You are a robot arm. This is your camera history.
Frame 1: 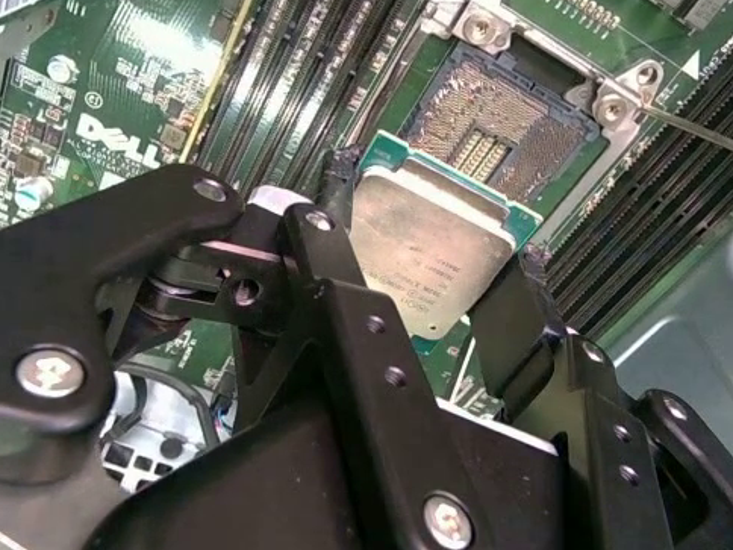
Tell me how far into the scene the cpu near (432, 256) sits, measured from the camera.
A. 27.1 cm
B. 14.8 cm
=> B. 14.8 cm
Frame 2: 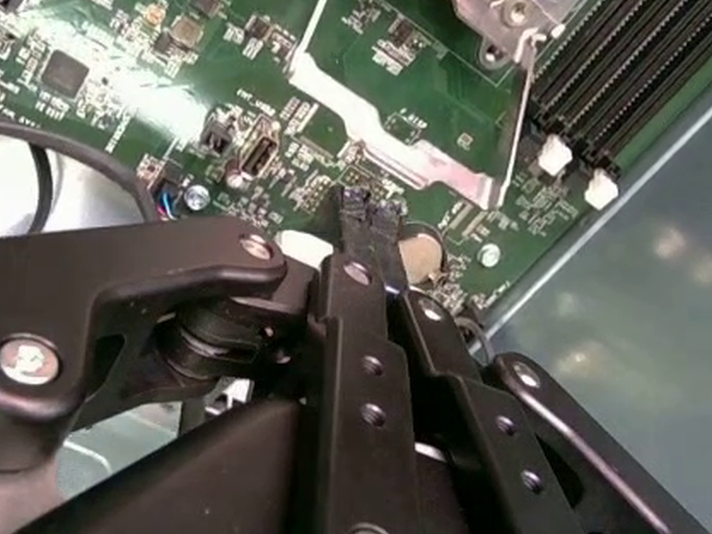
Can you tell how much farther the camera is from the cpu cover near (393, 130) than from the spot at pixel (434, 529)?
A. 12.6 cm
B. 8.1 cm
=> A. 12.6 cm
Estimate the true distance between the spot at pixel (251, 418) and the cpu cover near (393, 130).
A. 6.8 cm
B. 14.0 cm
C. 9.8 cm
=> B. 14.0 cm
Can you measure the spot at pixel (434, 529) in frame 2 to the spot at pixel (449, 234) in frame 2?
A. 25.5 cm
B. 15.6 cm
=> B. 15.6 cm
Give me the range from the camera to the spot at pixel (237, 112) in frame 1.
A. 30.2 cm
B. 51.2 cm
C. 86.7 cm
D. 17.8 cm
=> D. 17.8 cm
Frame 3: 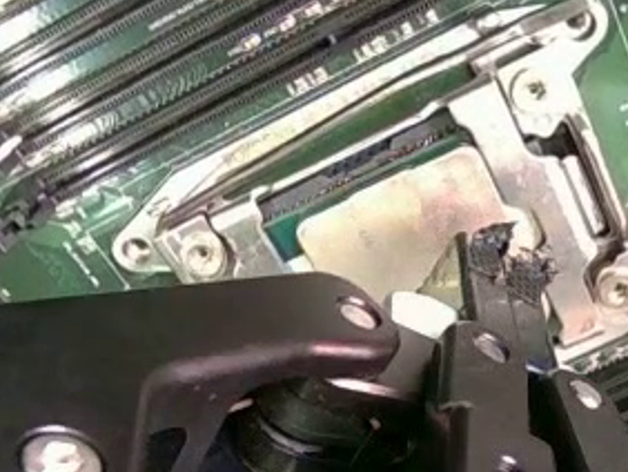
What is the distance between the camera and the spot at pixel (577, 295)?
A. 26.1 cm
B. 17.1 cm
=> B. 17.1 cm
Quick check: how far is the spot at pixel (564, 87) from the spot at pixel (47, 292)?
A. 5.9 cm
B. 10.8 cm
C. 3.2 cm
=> B. 10.8 cm
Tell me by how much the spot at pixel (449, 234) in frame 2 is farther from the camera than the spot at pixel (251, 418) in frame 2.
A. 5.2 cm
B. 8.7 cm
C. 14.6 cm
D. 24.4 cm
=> C. 14.6 cm
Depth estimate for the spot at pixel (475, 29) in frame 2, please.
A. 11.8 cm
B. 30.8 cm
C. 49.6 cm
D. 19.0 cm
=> D. 19.0 cm
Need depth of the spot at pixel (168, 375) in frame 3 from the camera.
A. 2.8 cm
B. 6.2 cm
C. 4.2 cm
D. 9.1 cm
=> D. 9.1 cm
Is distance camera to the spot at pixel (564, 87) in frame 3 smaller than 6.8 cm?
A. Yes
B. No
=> B. No
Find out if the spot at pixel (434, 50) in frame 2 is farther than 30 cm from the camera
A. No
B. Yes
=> A. No
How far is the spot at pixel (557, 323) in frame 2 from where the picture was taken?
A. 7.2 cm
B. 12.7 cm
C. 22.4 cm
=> C. 22.4 cm
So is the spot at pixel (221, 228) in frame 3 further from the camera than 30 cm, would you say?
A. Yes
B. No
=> B. No
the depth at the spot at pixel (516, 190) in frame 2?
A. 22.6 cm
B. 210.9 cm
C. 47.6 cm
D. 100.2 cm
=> A. 22.6 cm
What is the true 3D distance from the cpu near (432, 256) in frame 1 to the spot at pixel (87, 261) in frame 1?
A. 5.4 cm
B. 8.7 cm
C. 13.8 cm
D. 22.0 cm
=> B. 8.7 cm
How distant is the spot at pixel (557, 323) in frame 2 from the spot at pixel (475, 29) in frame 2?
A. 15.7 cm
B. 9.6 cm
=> B. 9.6 cm
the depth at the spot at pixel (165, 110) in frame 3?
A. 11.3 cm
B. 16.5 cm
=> B. 16.5 cm
